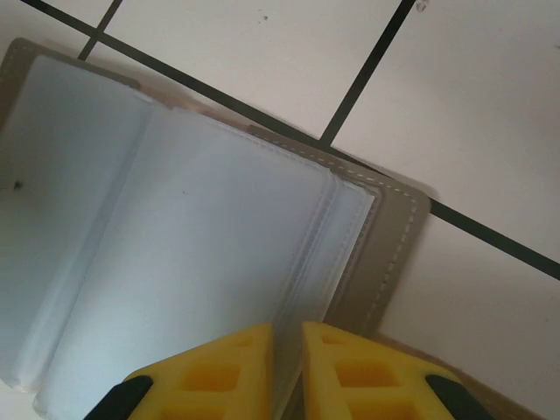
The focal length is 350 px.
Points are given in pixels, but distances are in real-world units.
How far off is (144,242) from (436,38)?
10.8 centimetres

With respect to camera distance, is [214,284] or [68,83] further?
[68,83]

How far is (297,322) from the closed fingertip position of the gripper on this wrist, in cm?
0.6

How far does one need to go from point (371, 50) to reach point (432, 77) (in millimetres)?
21

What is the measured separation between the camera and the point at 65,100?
0.117 m

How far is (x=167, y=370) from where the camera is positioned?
0.217 feet

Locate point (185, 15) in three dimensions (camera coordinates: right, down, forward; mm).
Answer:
(-34, -72, 124)

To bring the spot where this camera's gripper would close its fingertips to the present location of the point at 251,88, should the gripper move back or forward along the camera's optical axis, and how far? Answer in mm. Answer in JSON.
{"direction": "forward", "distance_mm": 22}

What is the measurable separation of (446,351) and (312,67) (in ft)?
0.304

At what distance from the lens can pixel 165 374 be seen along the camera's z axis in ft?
0.213

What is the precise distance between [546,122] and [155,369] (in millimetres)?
116

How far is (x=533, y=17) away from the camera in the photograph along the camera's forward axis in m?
0.100

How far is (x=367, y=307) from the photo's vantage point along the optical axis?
0.096m

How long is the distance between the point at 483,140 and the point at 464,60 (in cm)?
2.5

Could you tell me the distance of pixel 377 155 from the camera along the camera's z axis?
10.3 cm

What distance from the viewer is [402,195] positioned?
98mm

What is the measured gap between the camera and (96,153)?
111 millimetres

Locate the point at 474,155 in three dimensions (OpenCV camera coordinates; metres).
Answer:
(0.055, -0.017, 0.097)

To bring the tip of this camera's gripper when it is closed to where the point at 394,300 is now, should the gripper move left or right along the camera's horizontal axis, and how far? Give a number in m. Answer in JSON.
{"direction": "right", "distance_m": 0.030}

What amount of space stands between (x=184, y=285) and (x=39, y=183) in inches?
2.50

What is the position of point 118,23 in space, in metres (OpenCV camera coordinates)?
(-0.061, -0.072, 0.130)

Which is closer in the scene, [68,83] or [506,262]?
[506,262]

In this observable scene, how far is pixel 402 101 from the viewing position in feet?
0.341

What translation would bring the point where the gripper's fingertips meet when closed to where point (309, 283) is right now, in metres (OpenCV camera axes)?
(0.006, -0.015, 0.002)
